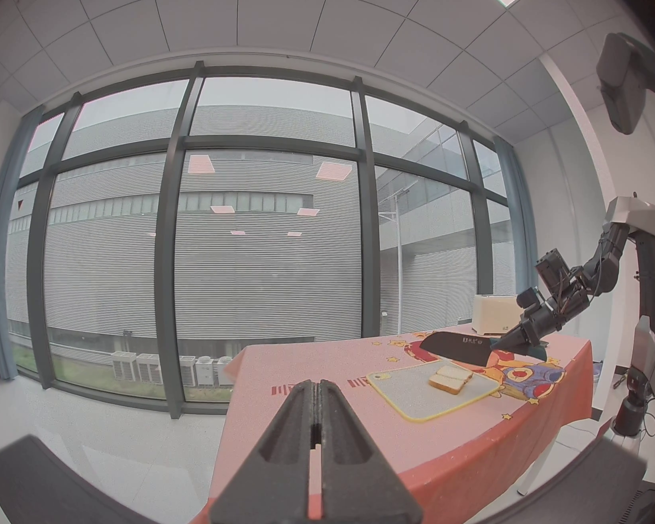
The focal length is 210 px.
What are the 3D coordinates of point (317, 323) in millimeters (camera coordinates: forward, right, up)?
(1488, -68, -453)

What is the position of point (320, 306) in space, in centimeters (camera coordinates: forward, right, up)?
(150.5, -4.6, -32.6)

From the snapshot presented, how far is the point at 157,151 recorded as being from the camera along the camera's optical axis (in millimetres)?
1171

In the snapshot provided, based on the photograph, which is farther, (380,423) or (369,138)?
(369,138)

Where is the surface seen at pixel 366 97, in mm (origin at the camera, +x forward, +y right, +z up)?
(1793, 426, 1670)

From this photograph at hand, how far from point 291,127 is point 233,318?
1.56 m

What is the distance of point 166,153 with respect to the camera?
1213mm

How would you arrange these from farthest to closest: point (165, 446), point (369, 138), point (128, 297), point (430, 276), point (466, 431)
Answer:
point (430, 276) > point (369, 138) > point (128, 297) > point (165, 446) > point (466, 431)

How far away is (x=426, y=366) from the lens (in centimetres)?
48.0

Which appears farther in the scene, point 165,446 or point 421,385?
point 165,446

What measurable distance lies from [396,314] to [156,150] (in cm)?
227.4

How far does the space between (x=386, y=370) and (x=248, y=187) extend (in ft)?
4.70

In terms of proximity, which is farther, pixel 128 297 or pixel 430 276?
pixel 430 276

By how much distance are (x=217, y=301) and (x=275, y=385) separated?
3.644 feet

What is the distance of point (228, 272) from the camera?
1.33 meters

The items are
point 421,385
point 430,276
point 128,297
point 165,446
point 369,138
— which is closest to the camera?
point 421,385

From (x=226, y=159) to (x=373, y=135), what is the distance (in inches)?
50.67

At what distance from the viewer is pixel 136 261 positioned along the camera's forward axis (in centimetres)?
112.0

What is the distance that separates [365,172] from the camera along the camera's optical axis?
1.57 metres

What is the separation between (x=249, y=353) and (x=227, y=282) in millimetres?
891

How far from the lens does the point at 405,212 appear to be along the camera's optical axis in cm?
174.0

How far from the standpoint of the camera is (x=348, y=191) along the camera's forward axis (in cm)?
163.0

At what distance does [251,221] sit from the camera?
1.40 metres
